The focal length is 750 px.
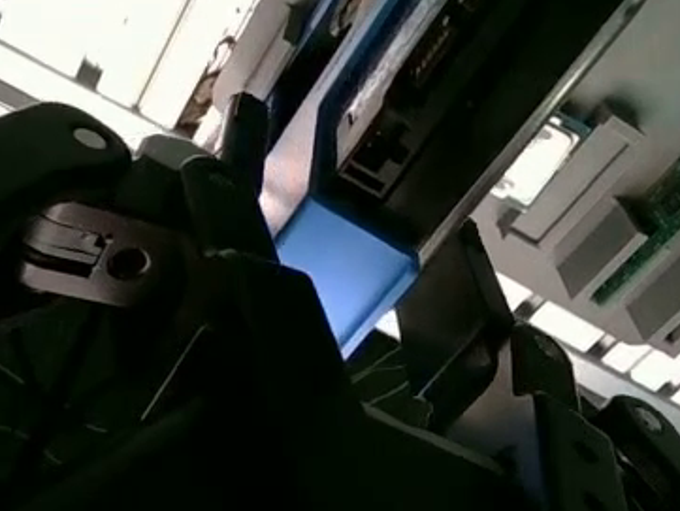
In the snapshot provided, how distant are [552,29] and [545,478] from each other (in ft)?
0.197

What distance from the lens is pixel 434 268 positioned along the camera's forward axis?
0.146m

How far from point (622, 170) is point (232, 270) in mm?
210

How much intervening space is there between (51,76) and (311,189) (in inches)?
7.43

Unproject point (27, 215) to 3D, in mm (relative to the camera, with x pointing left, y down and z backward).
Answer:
(39, -5, -89)

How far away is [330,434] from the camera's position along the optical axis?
7.6 centimetres

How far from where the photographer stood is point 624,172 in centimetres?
27.6

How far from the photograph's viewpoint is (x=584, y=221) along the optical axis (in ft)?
0.928

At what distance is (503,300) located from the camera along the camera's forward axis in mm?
136

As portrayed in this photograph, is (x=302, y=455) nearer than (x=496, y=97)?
Yes

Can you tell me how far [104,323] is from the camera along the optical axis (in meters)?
0.106

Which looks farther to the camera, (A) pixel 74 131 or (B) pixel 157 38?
(B) pixel 157 38

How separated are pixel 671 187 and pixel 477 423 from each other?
0.192m

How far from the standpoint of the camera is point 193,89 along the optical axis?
0.881 feet

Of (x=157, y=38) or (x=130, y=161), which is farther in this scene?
(x=157, y=38)

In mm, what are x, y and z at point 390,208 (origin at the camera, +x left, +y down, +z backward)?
(-8, -7, -119)

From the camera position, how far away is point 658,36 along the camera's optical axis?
0.251m
